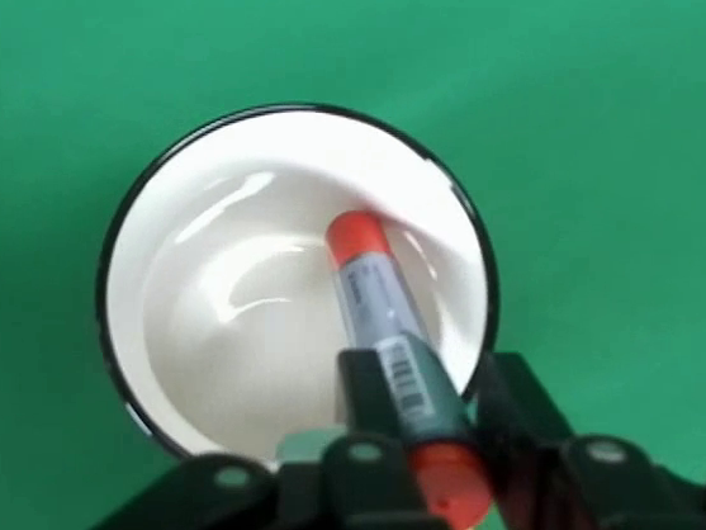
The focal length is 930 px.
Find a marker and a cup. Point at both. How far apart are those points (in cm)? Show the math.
Marker: at (378, 294), depth ≈ 19.9 cm
Cup: at (162, 265), depth ≈ 23.7 cm
Difference in the image plane ≈ 5.1 cm
Depth difference = 23.7 - 19.9 = 3.8 cm
Distance = √(difference in the image plane² + depth difference²) = √(5.1² + 3.8²) = 6.4 cm
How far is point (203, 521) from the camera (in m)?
0.11
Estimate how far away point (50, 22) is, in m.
0.33
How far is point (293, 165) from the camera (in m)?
0.24
